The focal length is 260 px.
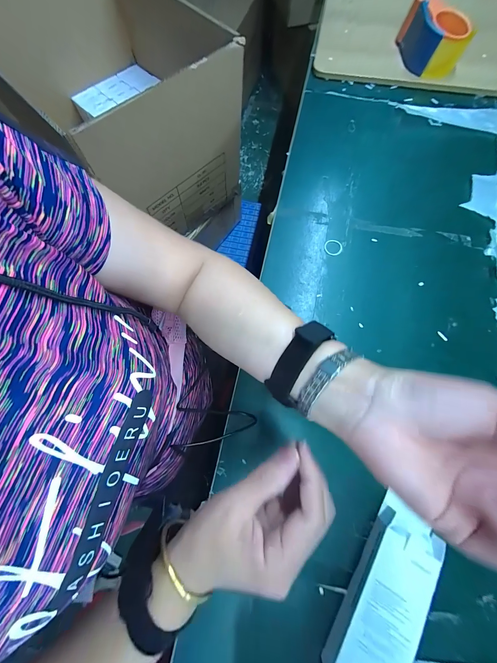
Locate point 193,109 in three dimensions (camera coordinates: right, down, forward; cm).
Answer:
(-11.2, -45.6, 48.2)

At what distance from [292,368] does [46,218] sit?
0.637 feet

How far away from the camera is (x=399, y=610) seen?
0.32 meters

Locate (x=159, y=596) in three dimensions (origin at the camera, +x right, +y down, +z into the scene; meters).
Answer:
(-0.068, 0.199, 0.219)

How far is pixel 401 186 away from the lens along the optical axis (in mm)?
473

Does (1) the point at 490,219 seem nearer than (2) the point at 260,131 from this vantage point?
Yes

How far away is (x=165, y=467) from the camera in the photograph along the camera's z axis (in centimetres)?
36.3

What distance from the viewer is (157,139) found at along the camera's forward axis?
558 mm

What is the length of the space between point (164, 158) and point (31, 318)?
2.035ft

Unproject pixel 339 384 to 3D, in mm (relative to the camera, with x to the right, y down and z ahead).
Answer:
(67, 36, 195)

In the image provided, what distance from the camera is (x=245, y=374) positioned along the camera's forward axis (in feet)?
1.29

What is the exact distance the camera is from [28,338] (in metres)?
0.14

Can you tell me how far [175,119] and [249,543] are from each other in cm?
69.9

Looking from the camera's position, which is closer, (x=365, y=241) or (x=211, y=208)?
(x=365, y=241)

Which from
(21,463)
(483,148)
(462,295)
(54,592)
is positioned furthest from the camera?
(483,148)

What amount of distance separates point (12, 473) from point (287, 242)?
16.98 inches

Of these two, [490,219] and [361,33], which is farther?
[361,33]

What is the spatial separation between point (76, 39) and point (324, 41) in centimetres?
57.8

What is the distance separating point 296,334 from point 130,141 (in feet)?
2.18

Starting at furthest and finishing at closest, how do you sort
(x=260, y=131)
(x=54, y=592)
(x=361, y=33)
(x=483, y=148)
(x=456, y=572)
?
1. (x=260, y=131)
2. (x=361, y=33)
3. (x=483, y=148)
4. (x=456, y=572)
5. (x=54, y=592)

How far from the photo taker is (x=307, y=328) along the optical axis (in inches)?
8.65

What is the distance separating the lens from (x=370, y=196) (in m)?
0.47

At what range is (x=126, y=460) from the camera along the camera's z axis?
0.20m
